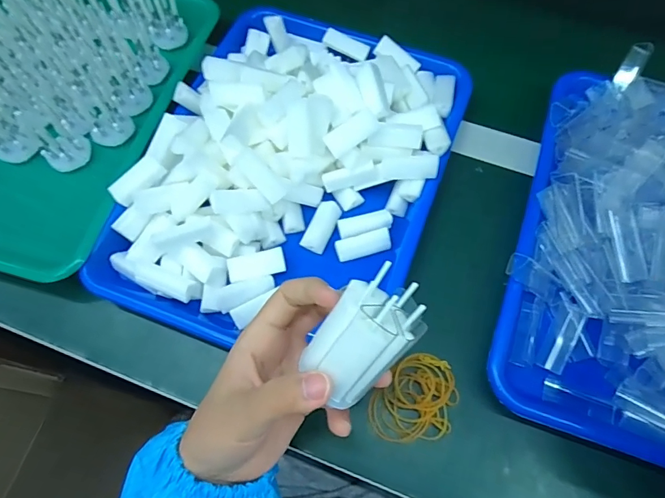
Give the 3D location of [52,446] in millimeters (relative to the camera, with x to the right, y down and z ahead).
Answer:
(-346, 245, 547)

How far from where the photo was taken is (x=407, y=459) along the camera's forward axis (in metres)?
0.324

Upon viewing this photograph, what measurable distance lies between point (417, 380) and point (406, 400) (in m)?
0.017

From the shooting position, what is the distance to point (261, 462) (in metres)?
0.259

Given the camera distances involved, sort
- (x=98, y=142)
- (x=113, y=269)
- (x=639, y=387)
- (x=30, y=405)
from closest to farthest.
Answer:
(x=639, y=387), (x=113, y=269), (x=98, y=142), (x=30, y=405)

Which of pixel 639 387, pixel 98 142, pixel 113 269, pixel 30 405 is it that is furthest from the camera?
pixel 30 405

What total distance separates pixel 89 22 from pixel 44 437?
47.4 centimetres

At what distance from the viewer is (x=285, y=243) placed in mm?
377

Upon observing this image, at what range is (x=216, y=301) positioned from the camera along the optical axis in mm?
352

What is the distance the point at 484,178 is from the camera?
16.53 inches

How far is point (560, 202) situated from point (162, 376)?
1.146 feet

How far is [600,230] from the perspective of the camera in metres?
0.343

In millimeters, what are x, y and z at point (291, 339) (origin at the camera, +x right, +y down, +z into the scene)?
(-25, 54, 264)

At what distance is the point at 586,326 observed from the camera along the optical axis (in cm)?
33.4

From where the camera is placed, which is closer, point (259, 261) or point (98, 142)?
point (259, 261)

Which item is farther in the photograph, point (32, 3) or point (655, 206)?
point (32, 3)

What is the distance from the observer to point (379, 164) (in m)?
0.381

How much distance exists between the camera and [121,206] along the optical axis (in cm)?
37.4

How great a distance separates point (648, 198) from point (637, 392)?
14.7 cm

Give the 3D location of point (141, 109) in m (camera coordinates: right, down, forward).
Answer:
(-0.189, -0.138, 0.440)
